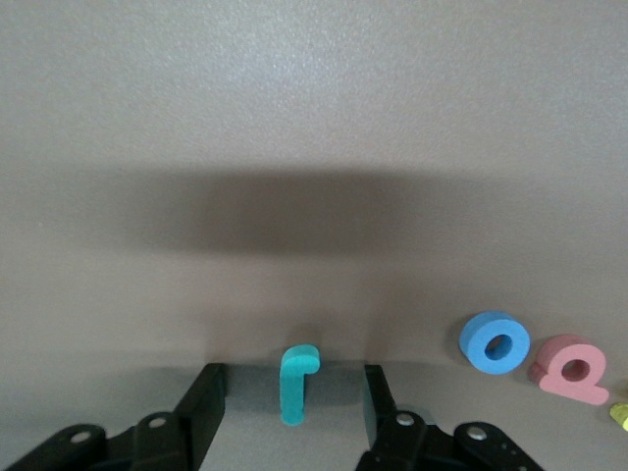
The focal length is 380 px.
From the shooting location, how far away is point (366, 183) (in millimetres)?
134

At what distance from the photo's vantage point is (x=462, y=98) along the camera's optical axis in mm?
128

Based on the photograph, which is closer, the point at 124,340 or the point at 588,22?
the point at 588,22

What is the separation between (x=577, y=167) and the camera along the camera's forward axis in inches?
5.35

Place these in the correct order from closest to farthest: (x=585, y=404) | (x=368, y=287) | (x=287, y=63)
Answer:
(x=287, y=63) < (x=368, y=287) < (x=585, y=404)

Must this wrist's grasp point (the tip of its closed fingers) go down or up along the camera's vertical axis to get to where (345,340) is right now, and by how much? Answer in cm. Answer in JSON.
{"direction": "up", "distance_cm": 2.2}

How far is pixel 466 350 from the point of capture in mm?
147

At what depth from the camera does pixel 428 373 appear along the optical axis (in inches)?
6.18

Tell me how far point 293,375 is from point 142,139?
0.331 feet

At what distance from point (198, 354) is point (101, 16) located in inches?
4.74

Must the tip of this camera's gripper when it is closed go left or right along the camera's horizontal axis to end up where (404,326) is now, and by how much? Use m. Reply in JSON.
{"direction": "right", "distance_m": 0.045}

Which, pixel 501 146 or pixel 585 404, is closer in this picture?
pixel 501 146

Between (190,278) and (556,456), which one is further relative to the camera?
(556,456)

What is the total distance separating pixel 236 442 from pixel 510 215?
14.4 centimetres

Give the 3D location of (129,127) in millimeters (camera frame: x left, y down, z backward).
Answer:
(62, -37, -125)

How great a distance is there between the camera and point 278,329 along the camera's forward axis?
14.8 centimetres

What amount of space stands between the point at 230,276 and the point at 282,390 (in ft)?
0.163

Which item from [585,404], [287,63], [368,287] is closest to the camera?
[287,63]

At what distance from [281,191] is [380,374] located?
79 mm

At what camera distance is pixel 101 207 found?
13.2 centimetres

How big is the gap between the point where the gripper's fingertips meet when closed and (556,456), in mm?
126

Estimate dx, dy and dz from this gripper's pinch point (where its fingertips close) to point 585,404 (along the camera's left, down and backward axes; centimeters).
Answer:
(-12.8, 1.0, -0.1)

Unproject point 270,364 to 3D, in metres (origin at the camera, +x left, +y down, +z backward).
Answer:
(0.019, 0.050, -0.152)

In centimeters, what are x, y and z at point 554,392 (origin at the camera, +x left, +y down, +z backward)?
(-9.7, 6.2, -15.4)

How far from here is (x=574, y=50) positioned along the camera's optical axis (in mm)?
125

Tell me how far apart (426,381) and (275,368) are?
0.063m

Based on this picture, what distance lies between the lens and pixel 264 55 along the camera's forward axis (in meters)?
0.121
